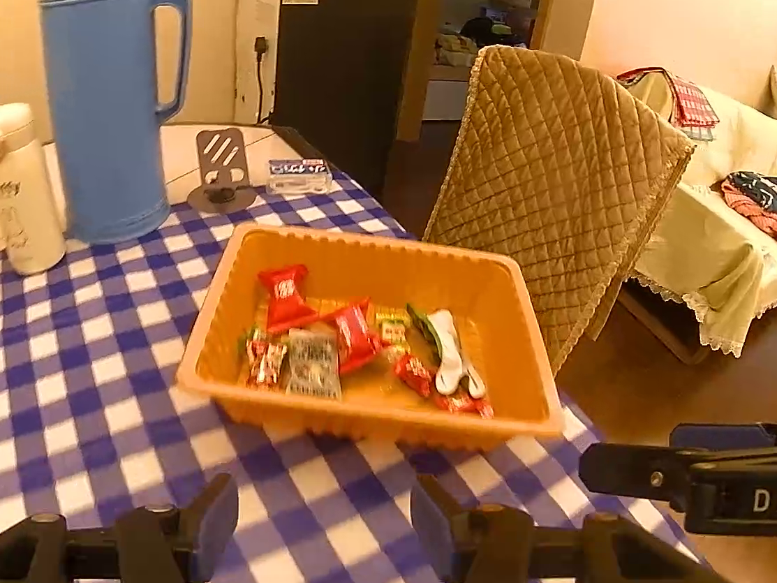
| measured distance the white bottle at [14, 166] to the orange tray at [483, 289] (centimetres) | 48 |
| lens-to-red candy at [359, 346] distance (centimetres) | 42 |
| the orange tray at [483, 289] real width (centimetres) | 27 |
